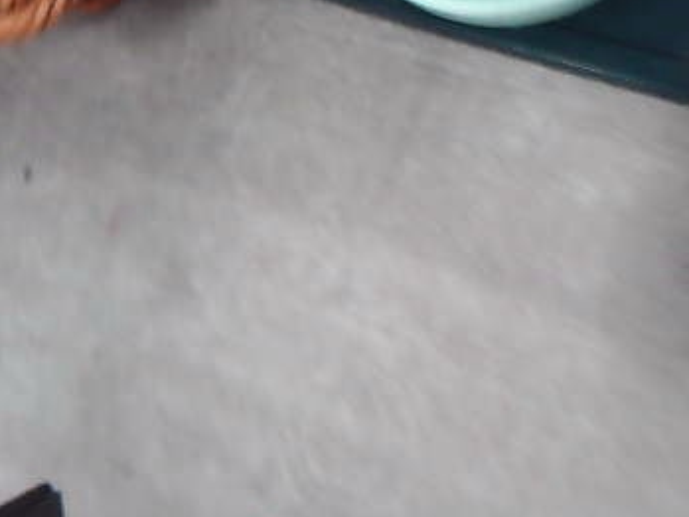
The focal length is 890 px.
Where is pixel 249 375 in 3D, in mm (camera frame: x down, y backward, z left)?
(42, -321, 34)

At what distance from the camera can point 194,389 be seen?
32.8 cm

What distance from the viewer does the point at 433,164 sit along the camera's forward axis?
12.12 inches

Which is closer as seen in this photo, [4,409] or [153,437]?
[153,437]

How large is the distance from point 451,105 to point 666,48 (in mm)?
72

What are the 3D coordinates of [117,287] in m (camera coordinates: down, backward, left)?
(0.011, -0.342, 0.086)

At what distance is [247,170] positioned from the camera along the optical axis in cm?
33.0

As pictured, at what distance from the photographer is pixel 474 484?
292 millimetres

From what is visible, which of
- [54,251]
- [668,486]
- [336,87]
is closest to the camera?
[668,486]

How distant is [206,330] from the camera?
328 mm

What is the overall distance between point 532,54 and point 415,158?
52 mm

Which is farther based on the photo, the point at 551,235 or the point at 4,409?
the point at 4,409

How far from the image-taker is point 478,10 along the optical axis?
0.246 metres

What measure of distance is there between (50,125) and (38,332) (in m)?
0.081

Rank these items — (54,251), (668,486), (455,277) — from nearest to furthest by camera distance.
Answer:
(668,486), (455,277), (54,251)

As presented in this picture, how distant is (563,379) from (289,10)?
166 mm

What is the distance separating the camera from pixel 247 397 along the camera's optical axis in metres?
0.321

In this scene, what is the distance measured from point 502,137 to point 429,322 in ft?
0.222

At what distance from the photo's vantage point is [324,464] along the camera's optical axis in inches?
12.16

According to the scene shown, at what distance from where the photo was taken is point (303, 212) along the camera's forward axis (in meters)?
0.321

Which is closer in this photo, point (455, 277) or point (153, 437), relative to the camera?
point (455, 277)

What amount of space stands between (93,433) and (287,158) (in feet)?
0.417

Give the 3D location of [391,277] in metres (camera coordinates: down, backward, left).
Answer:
(0.007, -0.308, -0.016)
